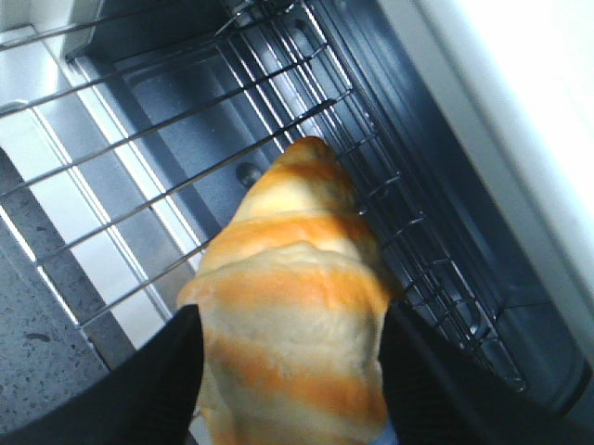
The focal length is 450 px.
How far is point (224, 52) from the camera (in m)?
0.253
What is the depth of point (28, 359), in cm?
19.5
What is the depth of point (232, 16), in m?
0.249
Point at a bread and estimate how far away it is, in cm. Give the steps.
Location: (291, 291)
Endpoints: (181, 291), (393, 291)
Span in the image = 393 - 181 = 212 px
True span ≈ 6.5 cm
Distance = focal length · true span / span in the image = 450 · 6.5 / 212 = 13.8 cm
